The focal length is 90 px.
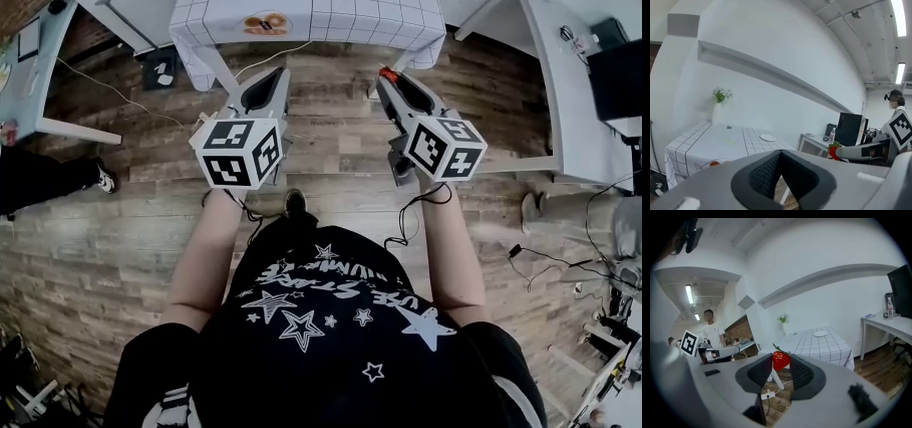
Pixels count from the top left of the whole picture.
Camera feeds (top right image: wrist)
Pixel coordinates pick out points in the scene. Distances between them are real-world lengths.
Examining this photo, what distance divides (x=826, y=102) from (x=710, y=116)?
6.075 feet

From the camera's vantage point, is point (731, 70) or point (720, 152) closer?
point (720, 152)

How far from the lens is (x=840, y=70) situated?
5.454ft

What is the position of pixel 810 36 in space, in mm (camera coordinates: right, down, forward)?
(457, -1103, 1143)

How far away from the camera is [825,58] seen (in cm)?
133.7

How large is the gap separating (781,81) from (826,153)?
1866 mm

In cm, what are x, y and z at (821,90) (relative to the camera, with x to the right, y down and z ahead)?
(63.2, -22.8, 126.6)

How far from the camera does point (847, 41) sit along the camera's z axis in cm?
167.0

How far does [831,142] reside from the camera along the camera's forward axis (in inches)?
40.04

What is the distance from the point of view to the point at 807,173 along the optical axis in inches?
2.41

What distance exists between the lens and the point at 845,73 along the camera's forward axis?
1.827 metres

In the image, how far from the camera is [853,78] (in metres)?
2.156

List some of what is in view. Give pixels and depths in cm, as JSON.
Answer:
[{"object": "dark monitor", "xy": [849, 127], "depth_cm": 106.0}, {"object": "plate", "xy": [768, 137], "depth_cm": 76.5}]

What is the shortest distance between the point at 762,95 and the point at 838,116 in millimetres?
1939

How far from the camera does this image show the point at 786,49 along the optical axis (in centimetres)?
92.8

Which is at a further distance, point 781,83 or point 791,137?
point 791,137

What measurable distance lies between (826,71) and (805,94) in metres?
0.558

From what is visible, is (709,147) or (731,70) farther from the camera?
(731,70)
